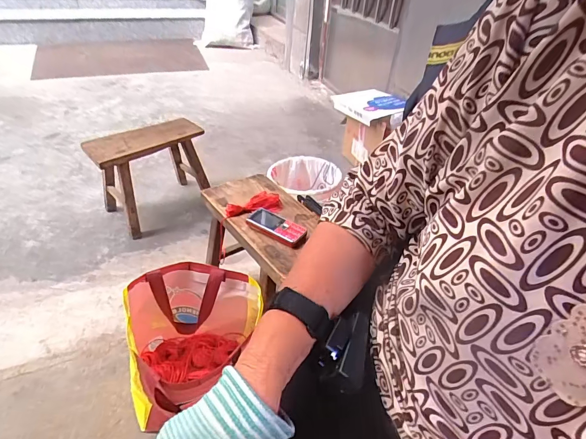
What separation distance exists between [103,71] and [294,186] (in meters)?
1.646

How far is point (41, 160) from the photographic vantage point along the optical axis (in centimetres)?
146.4

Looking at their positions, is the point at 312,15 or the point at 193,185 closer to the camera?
the point at 193,185

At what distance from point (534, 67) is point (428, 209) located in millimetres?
134

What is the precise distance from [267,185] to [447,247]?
2.114 ft

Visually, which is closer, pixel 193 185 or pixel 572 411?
pixel 572 411

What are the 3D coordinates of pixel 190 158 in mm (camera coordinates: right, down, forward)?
(-337, -200, 1175)

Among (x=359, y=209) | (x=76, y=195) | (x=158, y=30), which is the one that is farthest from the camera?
(x=158, y=30)

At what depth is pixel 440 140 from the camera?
0.284m

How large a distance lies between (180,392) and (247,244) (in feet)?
0.979

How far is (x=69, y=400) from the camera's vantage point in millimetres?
751

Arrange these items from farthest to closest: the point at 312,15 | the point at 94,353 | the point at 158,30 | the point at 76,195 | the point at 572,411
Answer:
the point at 158,30 → the point at 312,15 → the point at 76,195 → the point at 94,353 → the point at 572,411

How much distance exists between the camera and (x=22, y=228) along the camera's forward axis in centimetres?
116.3

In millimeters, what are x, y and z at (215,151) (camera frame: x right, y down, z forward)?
(-337, -295, 1559)

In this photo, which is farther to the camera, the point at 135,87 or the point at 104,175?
the point at 135,87

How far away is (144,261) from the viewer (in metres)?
1.088

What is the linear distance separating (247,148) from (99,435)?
3.857 ft

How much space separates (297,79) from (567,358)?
6.454ft

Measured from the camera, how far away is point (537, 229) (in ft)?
0.642

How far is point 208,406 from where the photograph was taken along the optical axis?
25.8cm

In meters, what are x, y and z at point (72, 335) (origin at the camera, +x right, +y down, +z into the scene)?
(-0.536, 0.283, 0.872)

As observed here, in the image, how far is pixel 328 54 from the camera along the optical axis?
71.24 inches

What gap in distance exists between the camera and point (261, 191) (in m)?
0.853
